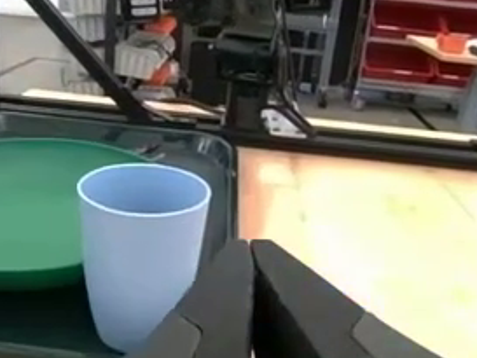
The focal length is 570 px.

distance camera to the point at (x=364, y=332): 6.9 centimetres.
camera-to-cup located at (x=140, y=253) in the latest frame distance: 31.0 centimetres.
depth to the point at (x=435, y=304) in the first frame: 44.7 centimetres.
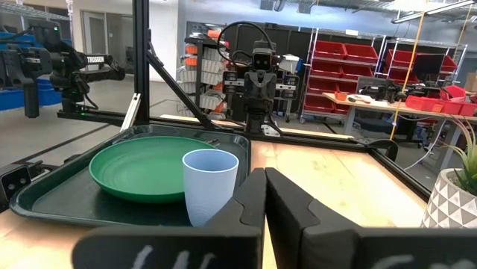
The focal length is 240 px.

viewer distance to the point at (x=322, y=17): 452.6 centimetres.
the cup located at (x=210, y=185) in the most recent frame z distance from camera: 31.3 centimetres.
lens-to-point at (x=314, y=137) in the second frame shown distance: 78.5 centimetres.
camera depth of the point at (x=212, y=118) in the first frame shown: 77.4 centimetres.
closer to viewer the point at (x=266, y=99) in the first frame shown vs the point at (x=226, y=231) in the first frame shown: The point at (x=226, y=231) in the first frame shown.
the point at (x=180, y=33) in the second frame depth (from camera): 471.2 centimetres.
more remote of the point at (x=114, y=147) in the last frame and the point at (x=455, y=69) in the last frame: The point at (x=455, y=69) in the last frame.
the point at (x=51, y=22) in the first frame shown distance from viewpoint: 67.1 centimetres.
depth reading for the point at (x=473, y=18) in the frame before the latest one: 389.5 centimetres.
